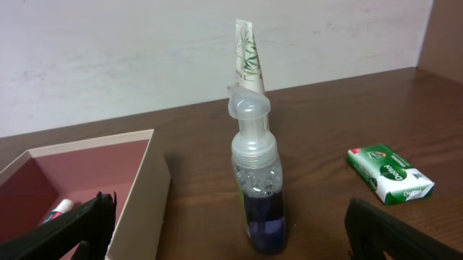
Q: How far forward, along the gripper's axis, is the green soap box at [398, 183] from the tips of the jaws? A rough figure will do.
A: 15 cm
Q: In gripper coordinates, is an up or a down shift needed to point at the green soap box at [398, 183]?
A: down
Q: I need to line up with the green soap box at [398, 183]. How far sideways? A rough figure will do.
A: 20 cm right
